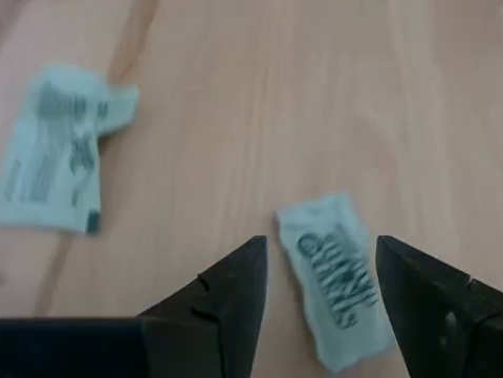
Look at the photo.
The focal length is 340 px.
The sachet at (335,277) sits 0.12 meters from the camera.
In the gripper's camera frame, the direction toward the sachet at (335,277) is down.
